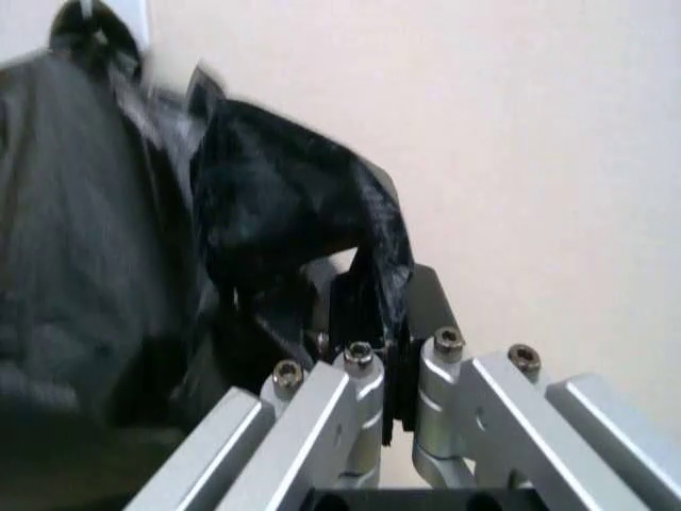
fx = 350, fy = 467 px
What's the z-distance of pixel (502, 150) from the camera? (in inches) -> 11.0 in
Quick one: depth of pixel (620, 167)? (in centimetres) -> 27.5 cm
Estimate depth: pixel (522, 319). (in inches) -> 11.5 in
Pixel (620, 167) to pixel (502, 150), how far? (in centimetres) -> 9.5 cm
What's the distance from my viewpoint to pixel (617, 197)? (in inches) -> 10.9 in
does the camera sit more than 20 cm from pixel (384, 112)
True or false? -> true
